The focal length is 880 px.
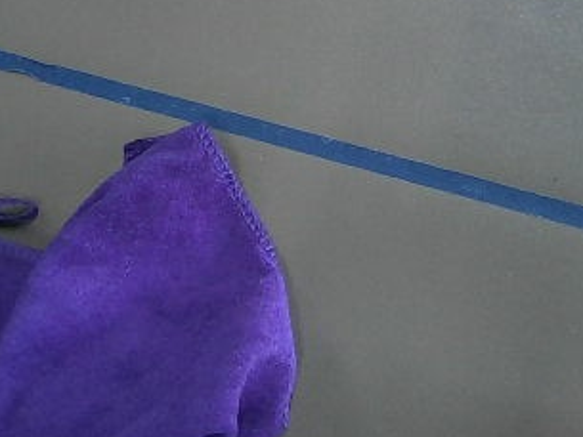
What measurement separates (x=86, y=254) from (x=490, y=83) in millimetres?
194

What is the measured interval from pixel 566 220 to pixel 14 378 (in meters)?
0.237

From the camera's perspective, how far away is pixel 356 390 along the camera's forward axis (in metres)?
0.379

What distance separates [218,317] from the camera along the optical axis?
37.7cm

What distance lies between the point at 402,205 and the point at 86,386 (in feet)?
0.492

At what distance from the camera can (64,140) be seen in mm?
428

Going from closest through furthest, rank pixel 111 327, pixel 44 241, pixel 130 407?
pixel 130 407 < pixel 111 327 < pixel 44 241

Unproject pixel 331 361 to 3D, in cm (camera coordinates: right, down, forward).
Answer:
(1.7, 6.0, 38.4)

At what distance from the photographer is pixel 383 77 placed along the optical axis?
1.337 feet

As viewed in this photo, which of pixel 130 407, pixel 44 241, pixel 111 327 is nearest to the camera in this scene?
pixel 130 407

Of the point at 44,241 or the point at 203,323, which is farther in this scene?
the point at 44,241

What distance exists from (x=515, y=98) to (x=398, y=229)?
8.1cm

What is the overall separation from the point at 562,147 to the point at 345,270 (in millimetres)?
112

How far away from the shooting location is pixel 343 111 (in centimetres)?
40.7

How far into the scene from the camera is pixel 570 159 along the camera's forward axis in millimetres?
384

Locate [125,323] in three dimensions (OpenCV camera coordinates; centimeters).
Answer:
(-6.9, 4.3, 38.9)

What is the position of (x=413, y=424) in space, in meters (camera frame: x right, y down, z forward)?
(0.051, 0.085, 0.372)

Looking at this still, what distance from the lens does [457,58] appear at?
403 mm

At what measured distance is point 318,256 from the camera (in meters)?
0.395

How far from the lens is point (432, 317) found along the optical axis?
14.95 inches

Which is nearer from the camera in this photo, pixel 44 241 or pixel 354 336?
pixel 354 336

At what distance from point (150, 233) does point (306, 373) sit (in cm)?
9.1

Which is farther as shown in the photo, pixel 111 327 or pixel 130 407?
pixel 111 327
